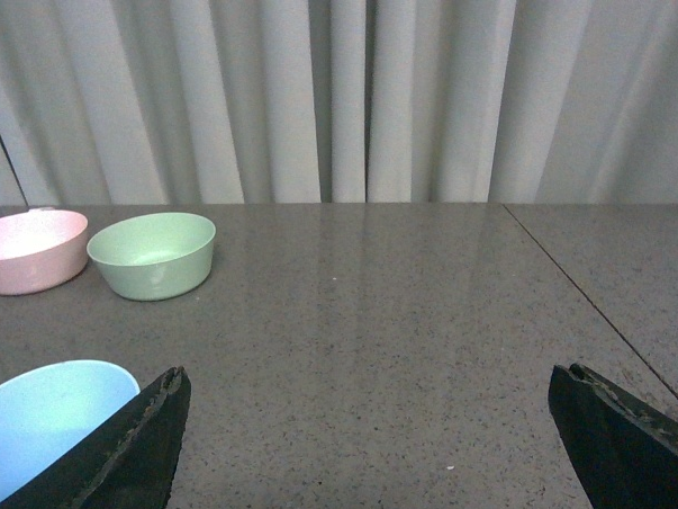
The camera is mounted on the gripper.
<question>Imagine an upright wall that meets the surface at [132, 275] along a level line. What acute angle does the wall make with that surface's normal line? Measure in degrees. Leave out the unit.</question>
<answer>76</answer>
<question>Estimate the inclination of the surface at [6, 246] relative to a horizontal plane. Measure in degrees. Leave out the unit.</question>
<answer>62</answer>
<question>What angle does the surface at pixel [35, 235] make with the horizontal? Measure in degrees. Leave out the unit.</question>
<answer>60</answer>
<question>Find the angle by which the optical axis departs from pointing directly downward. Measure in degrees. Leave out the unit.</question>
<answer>63</answer>
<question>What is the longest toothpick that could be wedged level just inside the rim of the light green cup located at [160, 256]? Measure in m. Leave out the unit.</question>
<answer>0.12</answer>
